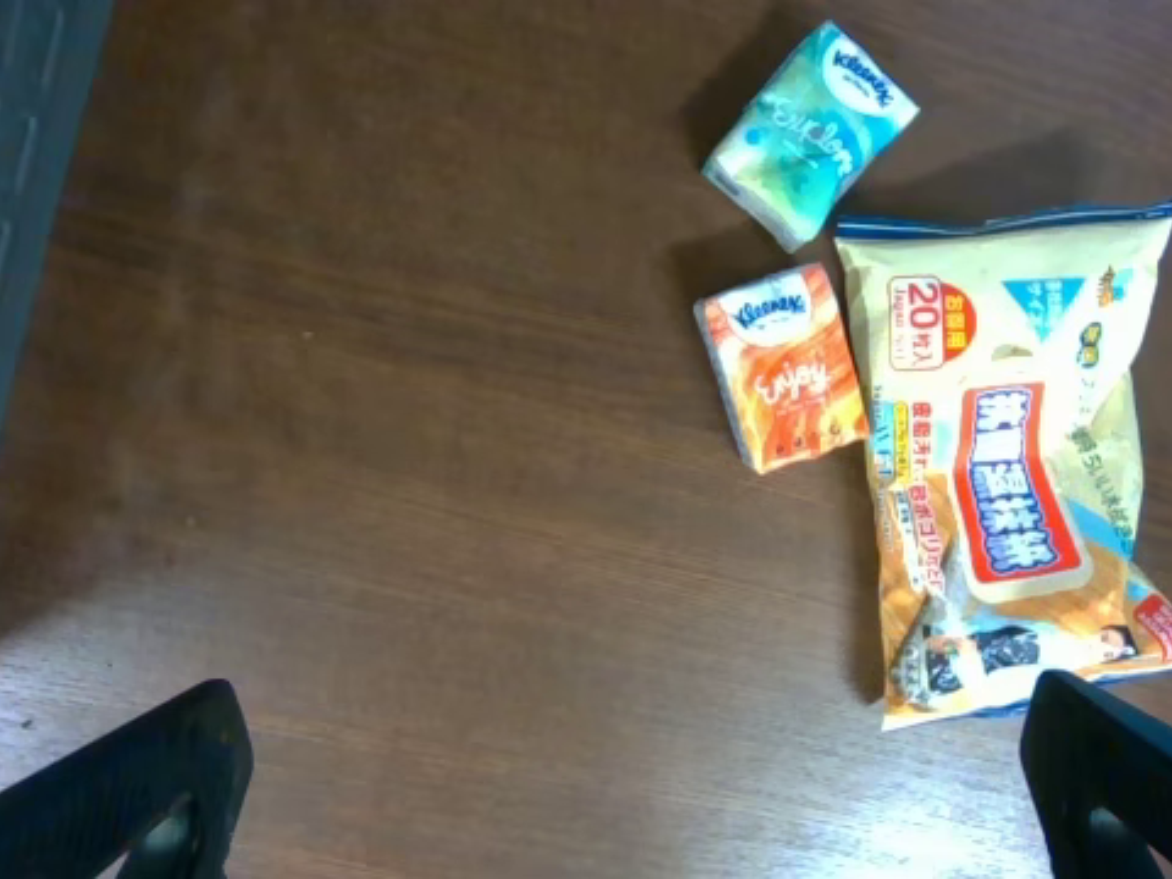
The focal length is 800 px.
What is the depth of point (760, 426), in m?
0.319
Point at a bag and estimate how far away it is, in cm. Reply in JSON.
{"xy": [999, 306], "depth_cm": 31.9}
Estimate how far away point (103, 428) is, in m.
0.316
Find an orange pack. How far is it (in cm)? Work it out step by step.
Pixel: (772, 328)
Edges: (757, 281), (813, 455)
Apparent span = √((813 − 757)² + (455 − 281)²) = 183 px
True span ≈ 7.4 cm
Distance = focal length × true span ÷ apparent span = 800 × 7.4 ÷ 183 = 32.3 cm
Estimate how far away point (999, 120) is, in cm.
34.9
